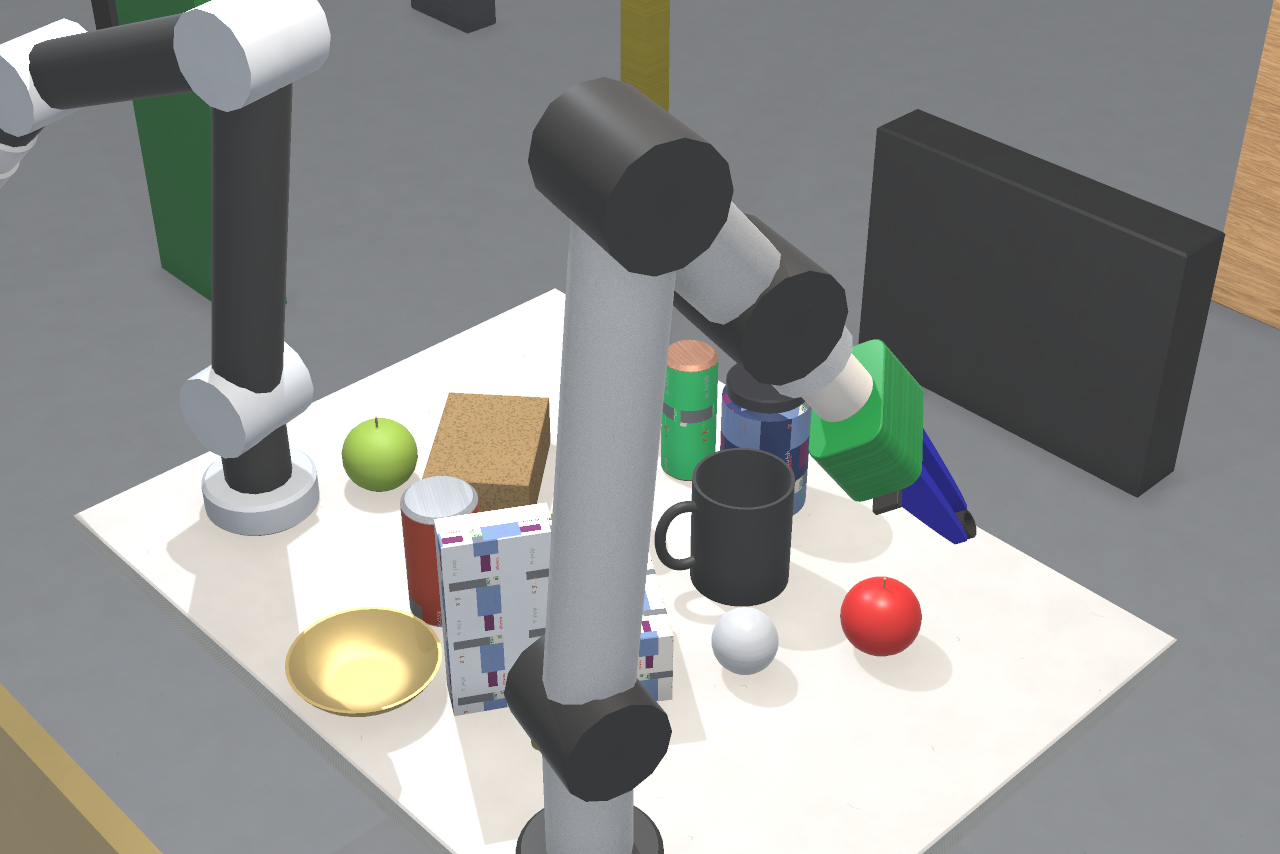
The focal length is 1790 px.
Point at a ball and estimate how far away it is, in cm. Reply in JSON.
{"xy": [744, 641], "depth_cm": 148.2}
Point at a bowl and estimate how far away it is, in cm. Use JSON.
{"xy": [363, 661], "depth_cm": 152.4}
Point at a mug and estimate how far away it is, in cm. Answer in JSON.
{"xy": [732, 537], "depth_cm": 154.5}
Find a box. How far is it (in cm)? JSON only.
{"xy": [493, 447], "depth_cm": 169.0}
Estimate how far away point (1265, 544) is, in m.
2.63
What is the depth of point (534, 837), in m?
1.32
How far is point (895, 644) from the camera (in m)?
1.50
